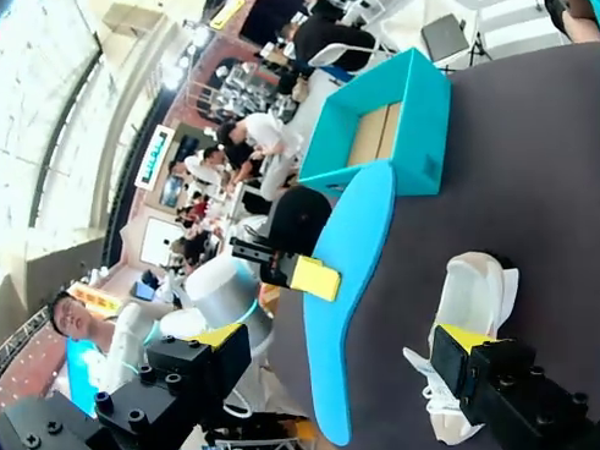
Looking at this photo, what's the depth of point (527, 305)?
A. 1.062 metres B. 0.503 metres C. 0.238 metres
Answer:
C
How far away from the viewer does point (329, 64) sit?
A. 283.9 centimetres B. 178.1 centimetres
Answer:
B
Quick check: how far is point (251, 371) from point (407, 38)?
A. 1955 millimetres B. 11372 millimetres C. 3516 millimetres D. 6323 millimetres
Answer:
A
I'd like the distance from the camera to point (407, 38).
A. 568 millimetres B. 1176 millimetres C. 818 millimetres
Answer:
B
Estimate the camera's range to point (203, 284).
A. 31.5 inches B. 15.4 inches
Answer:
B
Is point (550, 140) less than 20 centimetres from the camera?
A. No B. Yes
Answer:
A
